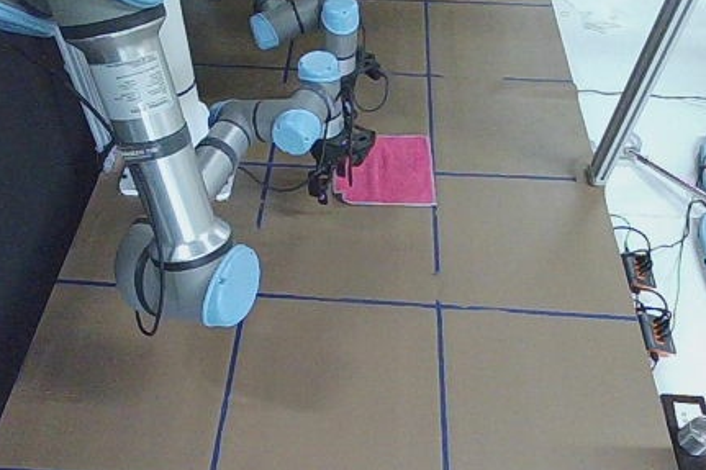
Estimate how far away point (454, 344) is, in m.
1.181
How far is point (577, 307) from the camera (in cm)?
123.1
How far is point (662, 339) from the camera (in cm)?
127.5
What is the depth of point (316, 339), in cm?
118.5
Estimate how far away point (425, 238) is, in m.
1.344
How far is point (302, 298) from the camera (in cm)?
124.4
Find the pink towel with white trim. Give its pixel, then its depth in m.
(398, 169), 1.464 m
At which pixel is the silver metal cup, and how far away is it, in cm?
(700, 434), 108.2 cm
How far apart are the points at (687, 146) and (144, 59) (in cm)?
158.6
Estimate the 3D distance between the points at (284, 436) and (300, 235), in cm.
48.3
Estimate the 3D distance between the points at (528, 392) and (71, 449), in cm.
82.7
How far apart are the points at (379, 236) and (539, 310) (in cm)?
37.5
